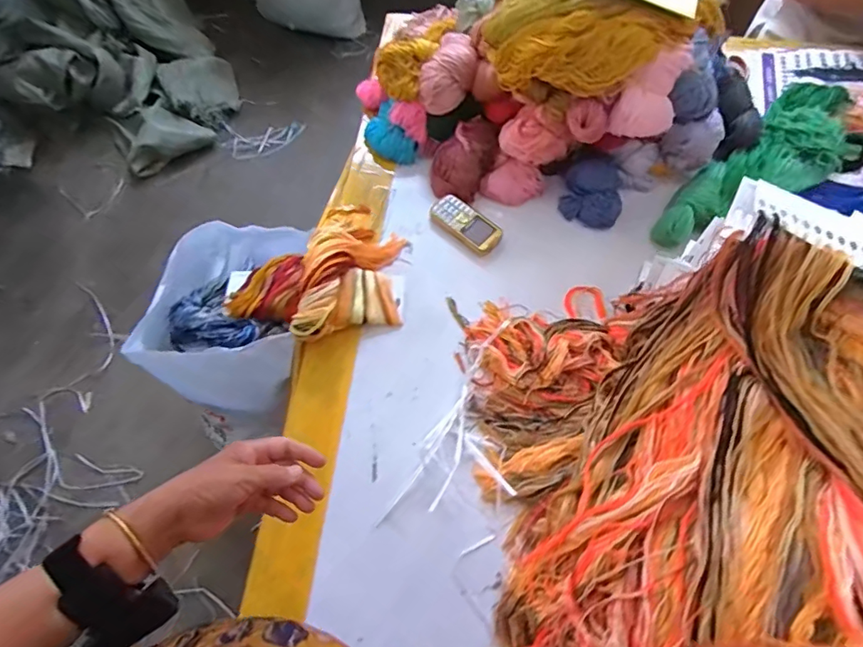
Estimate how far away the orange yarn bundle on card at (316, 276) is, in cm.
76.0
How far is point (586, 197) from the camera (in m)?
0.79
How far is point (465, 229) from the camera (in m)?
0.81
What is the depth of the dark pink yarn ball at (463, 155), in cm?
84.2
